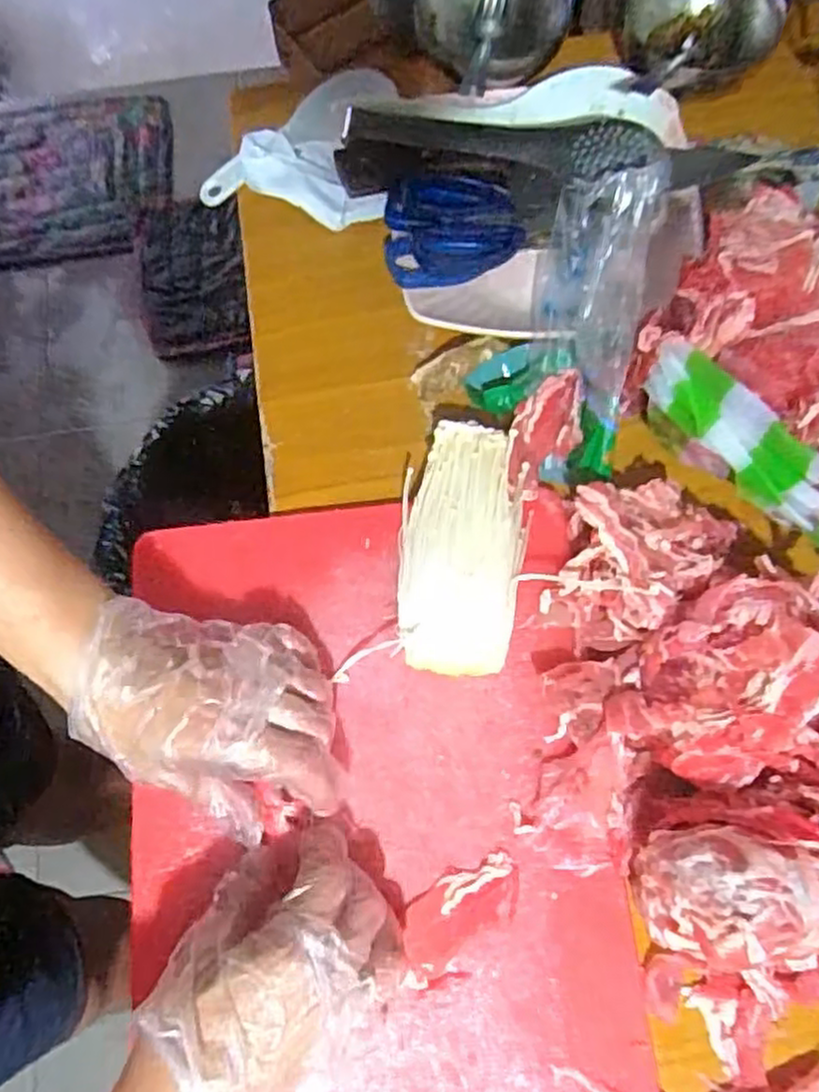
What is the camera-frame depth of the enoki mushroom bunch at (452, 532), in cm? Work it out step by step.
Opposite edges: (475, 423), (446, 675)
True span across the view ≈ 15.3 cm
Span in the image = √((475 − 446)² + (675 − 423)²) = 254 px
Focal length ≈ 740 px
Distance = focal length × true span / span in the image = 740 × 15.3 / 254 = 44.6 cm
